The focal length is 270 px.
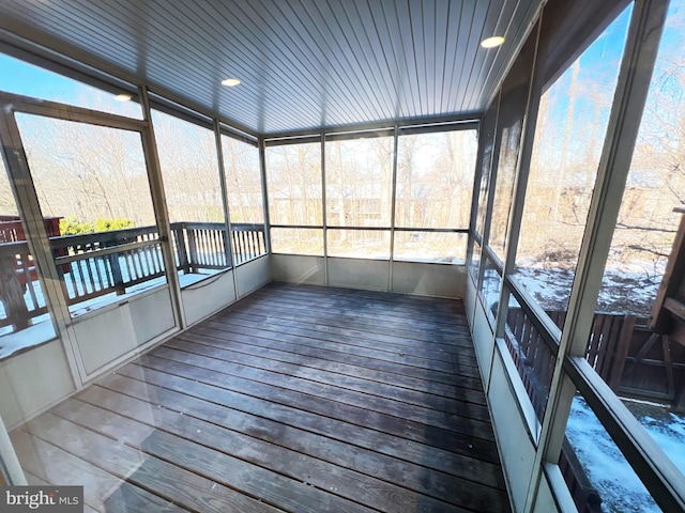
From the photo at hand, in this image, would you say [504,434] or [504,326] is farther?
[504,326]

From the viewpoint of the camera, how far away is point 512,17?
1.59m

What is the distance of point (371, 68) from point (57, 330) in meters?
3.17

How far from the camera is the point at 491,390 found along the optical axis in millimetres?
1955

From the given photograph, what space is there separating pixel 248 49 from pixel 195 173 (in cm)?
176

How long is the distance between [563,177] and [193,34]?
2295mm

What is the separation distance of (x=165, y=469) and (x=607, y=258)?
233 centimetres

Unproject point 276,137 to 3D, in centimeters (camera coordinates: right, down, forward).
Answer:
(-106, -192, 433)

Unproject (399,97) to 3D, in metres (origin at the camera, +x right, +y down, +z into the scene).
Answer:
(0.61, -1.70, 2.87)

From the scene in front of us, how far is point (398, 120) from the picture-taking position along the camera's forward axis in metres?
3.72

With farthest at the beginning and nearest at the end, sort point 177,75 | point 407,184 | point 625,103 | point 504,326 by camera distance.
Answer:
point 407,184 → point 177,75 → point 504,326 → point 625,103

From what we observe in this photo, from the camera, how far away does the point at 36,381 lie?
188 cm

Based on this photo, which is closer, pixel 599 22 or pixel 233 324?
pixel 599 22

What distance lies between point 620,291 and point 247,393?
90.7 inches

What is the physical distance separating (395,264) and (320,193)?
1.66 metres

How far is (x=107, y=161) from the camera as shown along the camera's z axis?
227 cm

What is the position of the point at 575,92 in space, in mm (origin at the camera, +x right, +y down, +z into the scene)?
(1010, -713, 1164)

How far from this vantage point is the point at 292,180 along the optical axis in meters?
4.42

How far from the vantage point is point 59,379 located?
2.03m

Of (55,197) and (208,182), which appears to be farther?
(208,182)

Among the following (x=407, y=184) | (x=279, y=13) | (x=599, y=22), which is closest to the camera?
(x=599, y=22)

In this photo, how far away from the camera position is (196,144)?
3184mm

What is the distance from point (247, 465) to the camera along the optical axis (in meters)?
1.58
